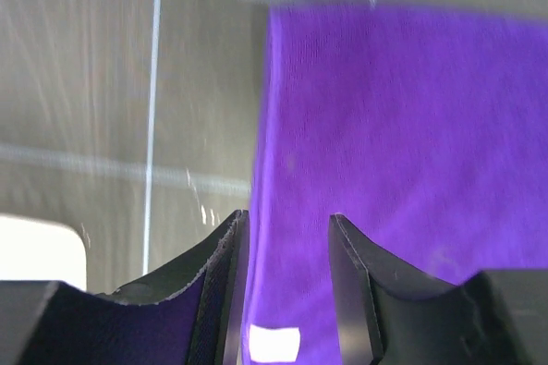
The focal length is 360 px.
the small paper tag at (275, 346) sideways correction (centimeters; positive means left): +1.3
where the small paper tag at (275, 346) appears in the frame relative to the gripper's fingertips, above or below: below
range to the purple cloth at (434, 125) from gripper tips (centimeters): 11.5
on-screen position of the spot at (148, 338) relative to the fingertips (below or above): below
